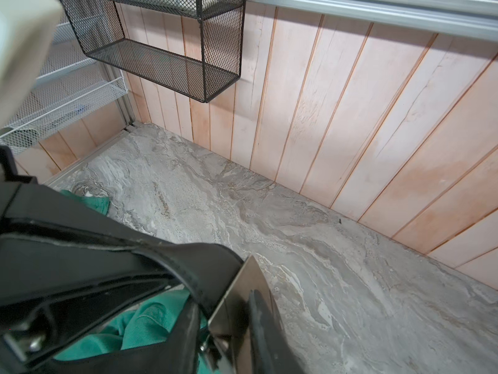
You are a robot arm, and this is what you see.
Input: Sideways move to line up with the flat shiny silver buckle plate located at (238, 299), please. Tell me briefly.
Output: 0.5 cm to the right, roughly.
